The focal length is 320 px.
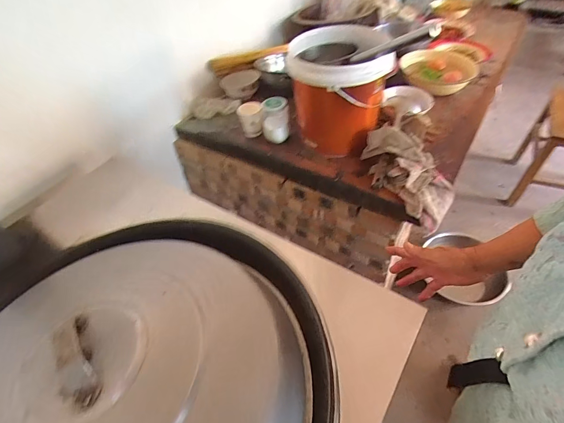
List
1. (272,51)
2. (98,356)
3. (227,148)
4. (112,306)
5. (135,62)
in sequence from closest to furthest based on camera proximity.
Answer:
1. (98,356)
2. (112,306)
3. (135,62)
4. (227,148)
5. (272,51)

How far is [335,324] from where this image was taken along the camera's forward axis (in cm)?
55.9

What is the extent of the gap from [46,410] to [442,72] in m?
1.28

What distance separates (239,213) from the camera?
1.20m

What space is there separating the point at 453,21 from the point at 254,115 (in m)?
1.06

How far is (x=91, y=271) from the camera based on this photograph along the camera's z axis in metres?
0.55

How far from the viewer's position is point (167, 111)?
111.0cm

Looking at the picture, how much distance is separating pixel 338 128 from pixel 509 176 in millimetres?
1187

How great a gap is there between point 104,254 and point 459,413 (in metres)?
0.65

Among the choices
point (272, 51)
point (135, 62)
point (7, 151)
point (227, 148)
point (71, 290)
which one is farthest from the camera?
point (272, 51)

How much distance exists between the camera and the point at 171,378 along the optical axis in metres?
0.40

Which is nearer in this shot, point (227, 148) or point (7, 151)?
point (7, 151)

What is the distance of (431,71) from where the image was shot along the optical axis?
1095 millimetres

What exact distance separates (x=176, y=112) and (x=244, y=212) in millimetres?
424

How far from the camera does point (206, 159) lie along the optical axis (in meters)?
1.11

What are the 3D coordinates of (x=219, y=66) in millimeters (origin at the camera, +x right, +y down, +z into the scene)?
(-218, -509, 1124)

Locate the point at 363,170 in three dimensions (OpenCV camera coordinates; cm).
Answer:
(21.7, -10.9, 85.7)

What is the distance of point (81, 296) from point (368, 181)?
66.4 centimetres

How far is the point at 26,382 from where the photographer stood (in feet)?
1.27

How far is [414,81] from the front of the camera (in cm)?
101.2

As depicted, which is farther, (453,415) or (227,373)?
(453,415)

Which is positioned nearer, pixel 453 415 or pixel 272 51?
pixel 453 415

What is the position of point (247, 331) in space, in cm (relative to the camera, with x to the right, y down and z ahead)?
(-4.9, 17.2, 46.2)
